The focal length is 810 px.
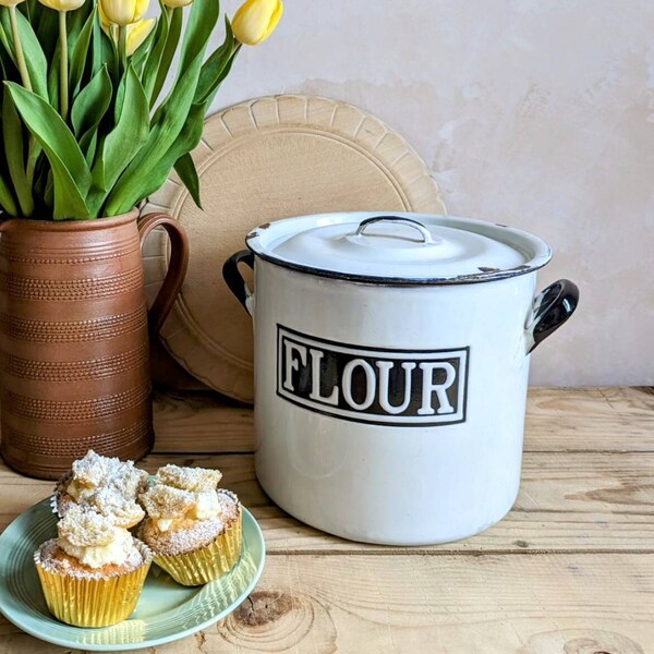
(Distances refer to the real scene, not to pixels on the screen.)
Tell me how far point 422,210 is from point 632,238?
25cm

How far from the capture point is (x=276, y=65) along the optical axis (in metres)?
0.85

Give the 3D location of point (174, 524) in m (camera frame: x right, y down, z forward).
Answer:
(-0.11, 0.14, 0.58)

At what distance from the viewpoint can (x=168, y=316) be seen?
875 millimetres

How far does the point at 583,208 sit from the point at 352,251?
380mm

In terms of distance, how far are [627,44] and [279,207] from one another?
0.40 metres

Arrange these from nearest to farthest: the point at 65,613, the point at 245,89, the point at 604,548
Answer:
the point at 65,613, the point at 604,548, the point at 245,89

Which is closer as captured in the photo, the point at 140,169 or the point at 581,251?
the point at 140,169

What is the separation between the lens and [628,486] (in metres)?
0.75

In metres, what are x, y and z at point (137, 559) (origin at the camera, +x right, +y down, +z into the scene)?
(-0.13, 0.16, 0.55)

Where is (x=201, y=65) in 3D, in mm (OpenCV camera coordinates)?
(-104, -216, 673)

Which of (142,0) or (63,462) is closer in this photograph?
(142,0)

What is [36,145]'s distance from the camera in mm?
642

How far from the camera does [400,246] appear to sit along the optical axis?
64 cm

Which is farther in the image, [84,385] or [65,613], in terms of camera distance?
[84,385]

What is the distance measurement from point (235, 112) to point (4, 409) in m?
0.37

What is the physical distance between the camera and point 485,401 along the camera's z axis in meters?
0.63

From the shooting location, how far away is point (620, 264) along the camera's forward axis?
923 millimetres

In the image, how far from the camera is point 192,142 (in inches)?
27.6

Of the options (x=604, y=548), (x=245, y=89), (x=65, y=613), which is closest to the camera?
(x=65, y=613)

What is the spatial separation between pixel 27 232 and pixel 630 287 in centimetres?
65

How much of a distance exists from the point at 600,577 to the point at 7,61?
2.02ft

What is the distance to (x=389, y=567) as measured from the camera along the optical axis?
629 millimetres
